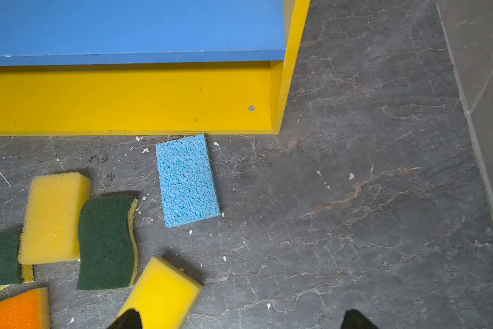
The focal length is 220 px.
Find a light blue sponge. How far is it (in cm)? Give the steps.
Location: (189, 195)
Endpoints: (176, 139), (193, 221)
Size in pixels = √((193 − 176)² + (221 − 139)²) = 84 px
Actual size ≈ 12.0 cm
Distance from the camera = focal length × actual size ÷ size in pixels = 220 × 12.0 ÷ 84 = 31.4 cm
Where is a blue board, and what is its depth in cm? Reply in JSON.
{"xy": [1, 29], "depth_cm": 23.1}
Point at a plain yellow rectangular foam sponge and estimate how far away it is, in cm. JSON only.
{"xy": [164, 293], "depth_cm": 26.5}
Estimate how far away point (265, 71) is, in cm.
36.7
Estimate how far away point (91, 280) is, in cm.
27.7
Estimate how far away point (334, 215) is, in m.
0.312
